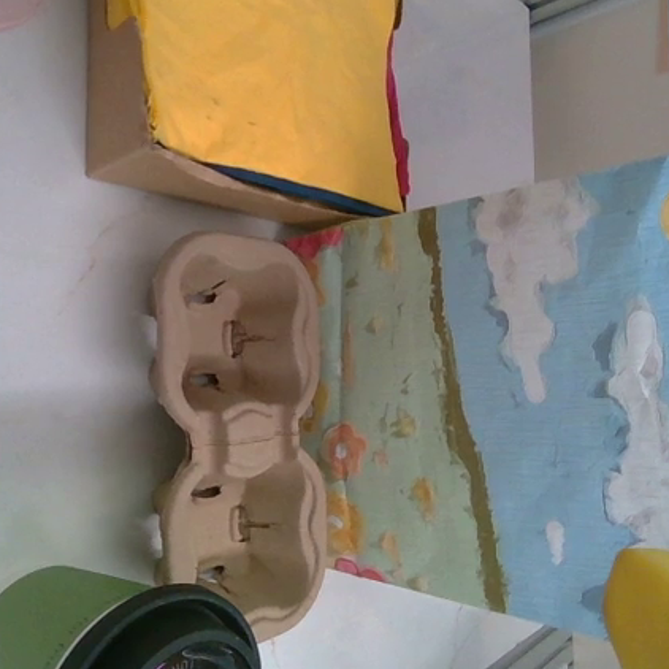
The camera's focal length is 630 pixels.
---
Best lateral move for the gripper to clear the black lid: right.
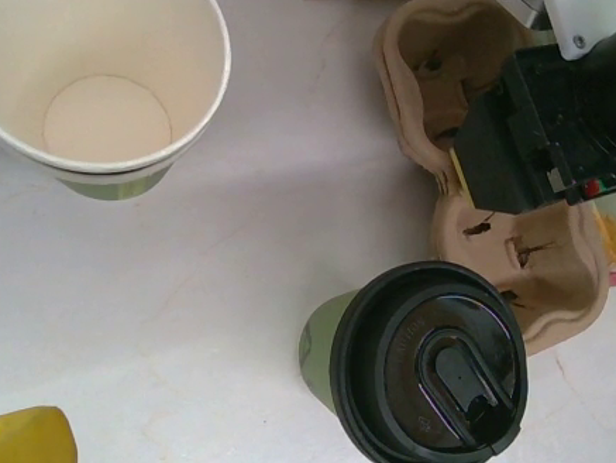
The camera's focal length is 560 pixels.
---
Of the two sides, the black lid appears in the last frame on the right.
